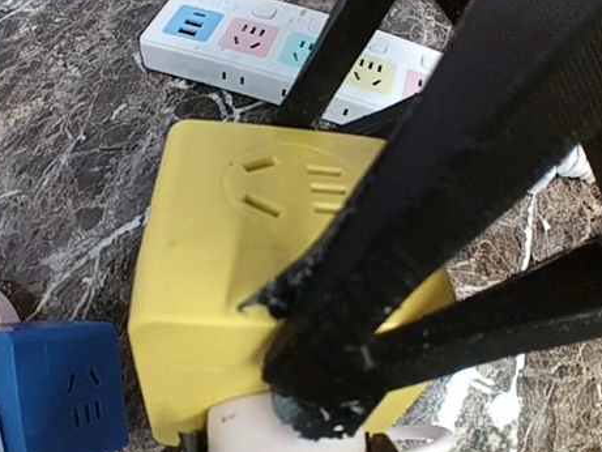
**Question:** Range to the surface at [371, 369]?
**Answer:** Roughly 6.5 cm from the viewpoint.

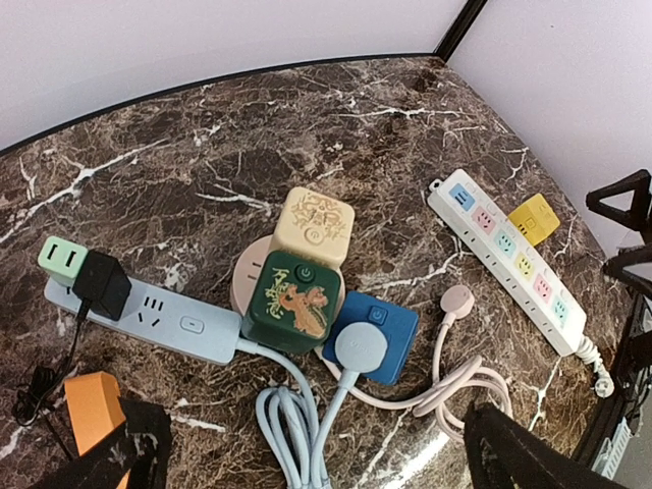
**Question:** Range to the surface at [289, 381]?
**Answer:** Roughly 28.9 cm from the viewpoint.

